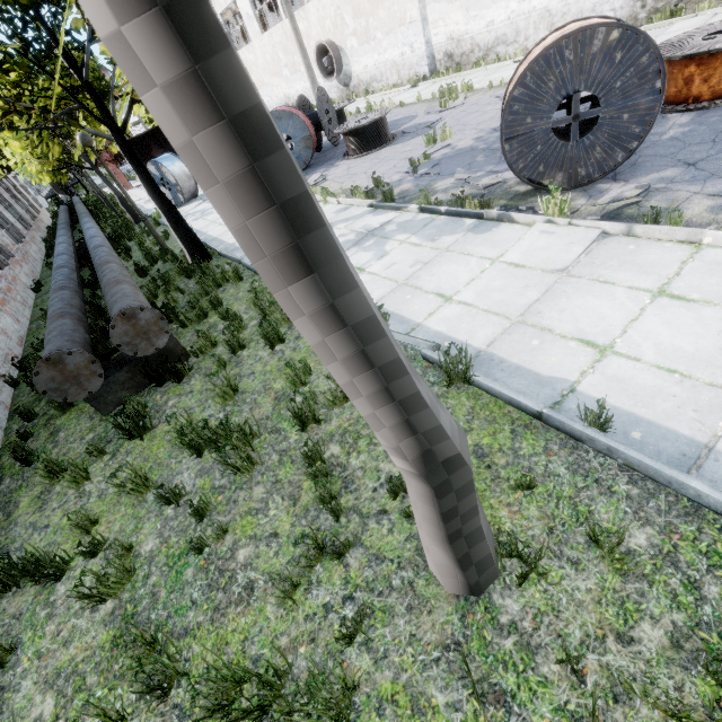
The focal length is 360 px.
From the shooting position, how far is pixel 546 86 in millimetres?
5164

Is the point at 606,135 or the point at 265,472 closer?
the point at 265,472

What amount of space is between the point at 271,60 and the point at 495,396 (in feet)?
118

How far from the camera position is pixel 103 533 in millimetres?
3990

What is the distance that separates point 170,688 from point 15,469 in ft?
16.0

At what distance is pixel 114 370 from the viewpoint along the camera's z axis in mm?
5629

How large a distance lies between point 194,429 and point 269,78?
3623cm

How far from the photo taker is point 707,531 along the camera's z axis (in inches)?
90.5

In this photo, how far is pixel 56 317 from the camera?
5984 mm

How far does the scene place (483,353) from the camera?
13.2 ft

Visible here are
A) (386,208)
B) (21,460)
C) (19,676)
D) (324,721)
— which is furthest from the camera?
(386,208)

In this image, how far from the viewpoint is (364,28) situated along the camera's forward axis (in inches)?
806

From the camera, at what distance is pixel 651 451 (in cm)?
274

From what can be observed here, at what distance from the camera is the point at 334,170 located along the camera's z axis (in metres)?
12.2

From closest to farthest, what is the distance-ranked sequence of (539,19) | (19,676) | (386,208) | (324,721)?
(324,721) → (19,676) → (386,208) → (539,19)

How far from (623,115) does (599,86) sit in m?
0.55

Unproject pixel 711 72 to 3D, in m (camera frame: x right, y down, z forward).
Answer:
(6.10, -5.02, 6.29)

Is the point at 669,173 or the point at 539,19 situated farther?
the point at 539,19

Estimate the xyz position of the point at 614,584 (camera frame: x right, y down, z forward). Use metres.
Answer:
(1.59, 1.41, 2.27)

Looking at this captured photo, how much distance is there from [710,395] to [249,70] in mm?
40734

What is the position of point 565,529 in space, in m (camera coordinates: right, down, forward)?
(1.45, 1.20, 2.56)

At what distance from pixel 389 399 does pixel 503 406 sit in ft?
7.93

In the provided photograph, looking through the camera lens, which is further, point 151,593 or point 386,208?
point 386,208
